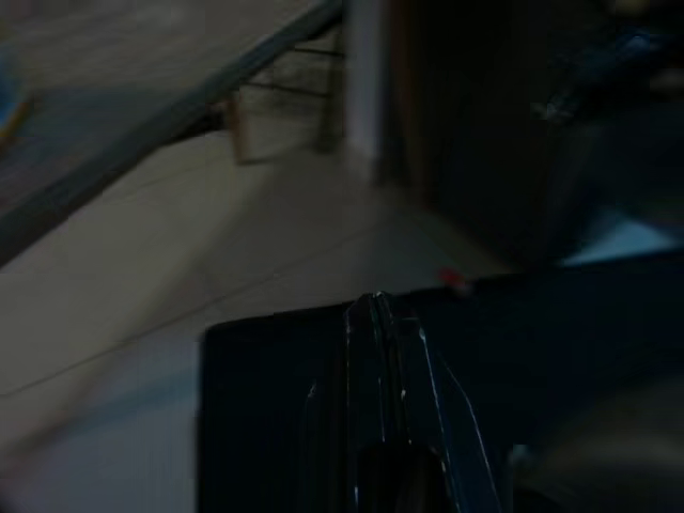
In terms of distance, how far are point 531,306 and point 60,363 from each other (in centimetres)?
105.7

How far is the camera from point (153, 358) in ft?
3.006

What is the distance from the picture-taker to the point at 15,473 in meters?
0.813

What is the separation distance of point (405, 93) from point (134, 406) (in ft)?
2.917

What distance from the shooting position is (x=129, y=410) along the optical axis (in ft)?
2.816

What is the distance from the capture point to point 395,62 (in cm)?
91.0

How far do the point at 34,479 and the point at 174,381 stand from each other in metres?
0.305

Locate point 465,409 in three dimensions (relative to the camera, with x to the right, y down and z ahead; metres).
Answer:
(0.021, 0.026, 0.074)

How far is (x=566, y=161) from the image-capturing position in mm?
875

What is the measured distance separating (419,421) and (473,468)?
0.010 metres

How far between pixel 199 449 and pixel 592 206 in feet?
3.311

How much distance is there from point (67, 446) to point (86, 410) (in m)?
0.069

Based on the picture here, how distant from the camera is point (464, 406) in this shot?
74 mm

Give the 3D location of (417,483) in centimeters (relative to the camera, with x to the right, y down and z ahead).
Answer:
(1.1, 3.3, 6.3)

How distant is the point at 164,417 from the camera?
85.0cm

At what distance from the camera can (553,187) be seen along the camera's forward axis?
92.2 cm

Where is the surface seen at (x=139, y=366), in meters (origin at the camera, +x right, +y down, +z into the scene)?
(-0.440, 0.225, 0.906)

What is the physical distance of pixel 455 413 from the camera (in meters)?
0.072
